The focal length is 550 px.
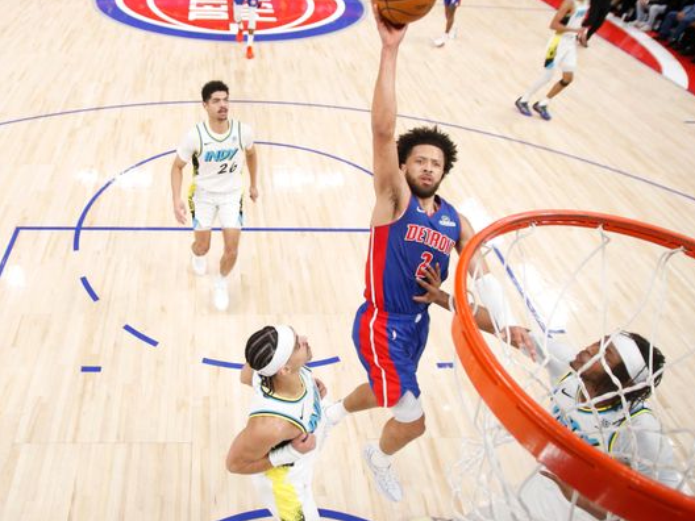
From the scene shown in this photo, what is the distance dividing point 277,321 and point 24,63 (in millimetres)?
7085

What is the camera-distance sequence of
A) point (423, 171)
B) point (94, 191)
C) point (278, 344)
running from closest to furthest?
point (278, 344), point (423, 171), point (94, 191)

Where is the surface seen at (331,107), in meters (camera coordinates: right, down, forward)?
(-0.27, -2.29, 8.29)

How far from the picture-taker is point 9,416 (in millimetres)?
3673

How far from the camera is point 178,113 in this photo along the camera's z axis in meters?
7.64

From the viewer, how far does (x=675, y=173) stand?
7.92m

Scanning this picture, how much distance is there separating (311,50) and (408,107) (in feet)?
8.82

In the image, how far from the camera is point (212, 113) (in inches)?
164

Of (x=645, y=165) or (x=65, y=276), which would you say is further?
(x=645, y=165)

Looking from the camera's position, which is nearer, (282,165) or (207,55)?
(282,165)

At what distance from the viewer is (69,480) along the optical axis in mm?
3379

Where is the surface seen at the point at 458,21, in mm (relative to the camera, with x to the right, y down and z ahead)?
(2408, -5264, 12540)

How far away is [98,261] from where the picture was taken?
5.04 meters

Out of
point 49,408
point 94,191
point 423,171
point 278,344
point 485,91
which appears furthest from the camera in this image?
point 485,91

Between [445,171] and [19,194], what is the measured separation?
193 inches

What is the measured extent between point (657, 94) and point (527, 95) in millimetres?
2984

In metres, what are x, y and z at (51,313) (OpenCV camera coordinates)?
(-2.50, 0.45, 4.46)

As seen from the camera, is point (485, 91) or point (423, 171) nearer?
point (423, 171)

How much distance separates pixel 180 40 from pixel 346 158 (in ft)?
16.6

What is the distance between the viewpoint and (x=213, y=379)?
13.6ft

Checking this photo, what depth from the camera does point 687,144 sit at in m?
8.72

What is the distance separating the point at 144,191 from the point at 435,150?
4079 mm

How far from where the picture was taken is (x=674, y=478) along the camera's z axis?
90.2 inches
